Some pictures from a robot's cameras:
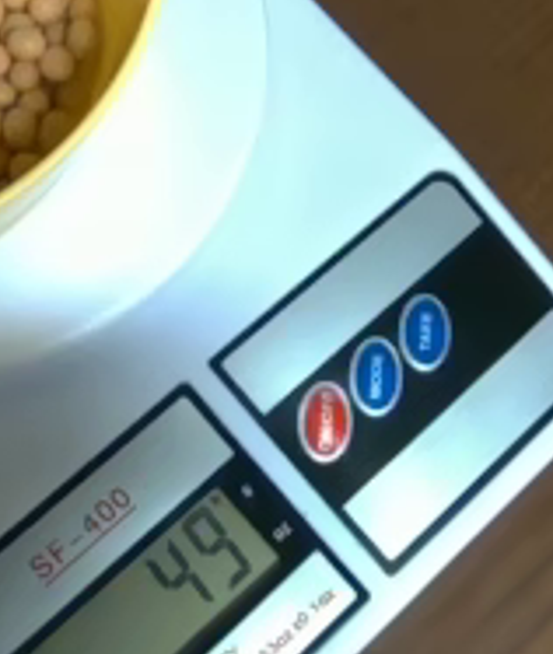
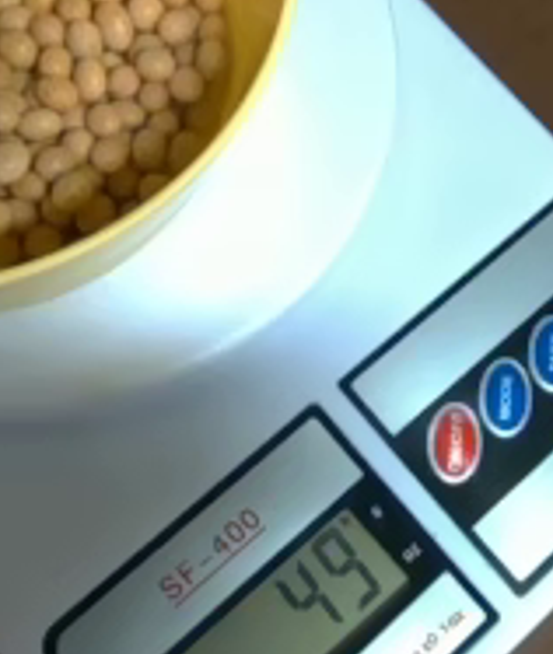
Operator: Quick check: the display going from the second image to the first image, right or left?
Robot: left
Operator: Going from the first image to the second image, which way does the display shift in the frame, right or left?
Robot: right
